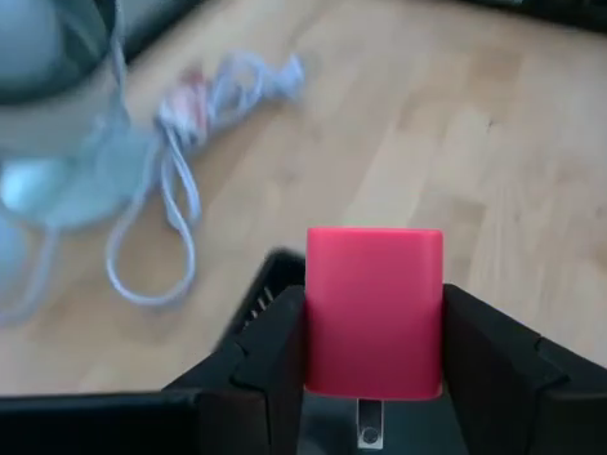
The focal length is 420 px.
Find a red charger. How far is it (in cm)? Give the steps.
Pixel: (373, 267)
Edge pixels: (373, 230), (373, 398)
Span in pixels = 398 - 230 = 168 px
Real span ≈ 4.0 cm
Depth = focal length * real span / span in pixels = 420 * 4.0 / 168 = 10.0 cm
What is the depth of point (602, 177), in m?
0.33
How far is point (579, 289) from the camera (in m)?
0.27
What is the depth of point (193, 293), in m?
0.27
